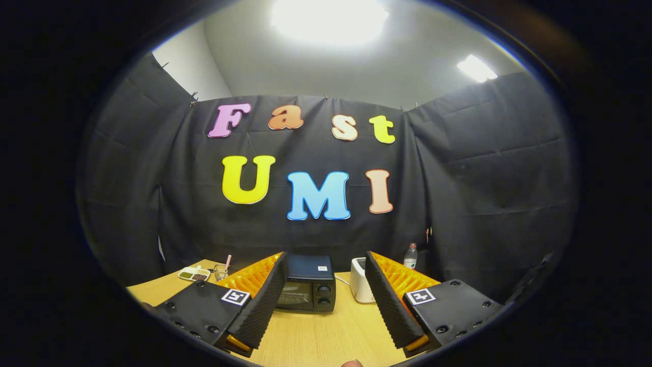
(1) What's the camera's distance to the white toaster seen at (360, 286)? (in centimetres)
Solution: around 46.4 centimetres
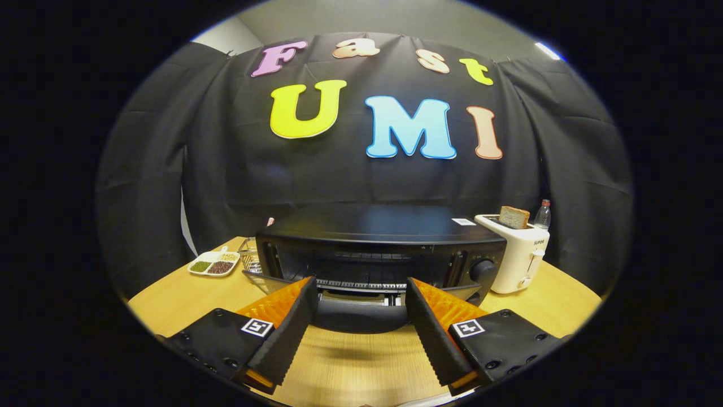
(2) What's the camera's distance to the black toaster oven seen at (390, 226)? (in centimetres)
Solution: around 25.1 centimetres
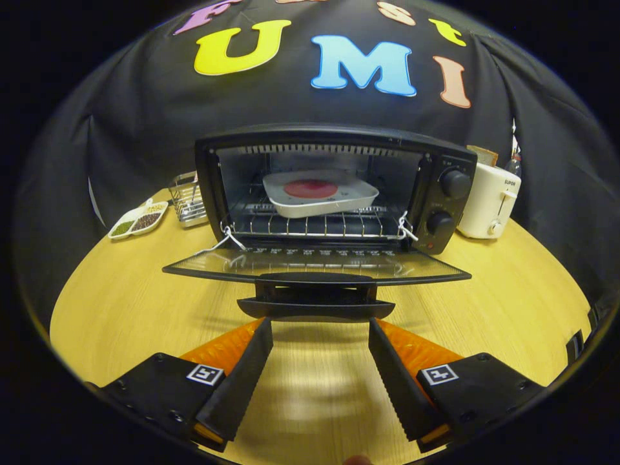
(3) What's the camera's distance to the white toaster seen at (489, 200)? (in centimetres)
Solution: around 27.4 centimetres
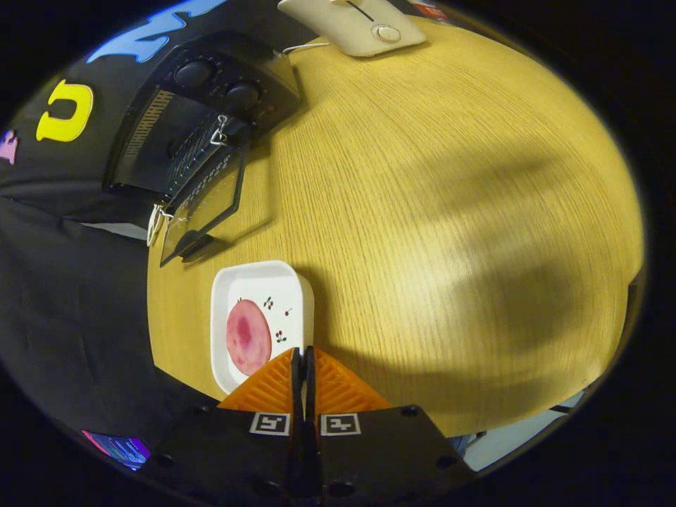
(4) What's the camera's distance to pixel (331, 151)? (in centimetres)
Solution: around 19.2 centimetres
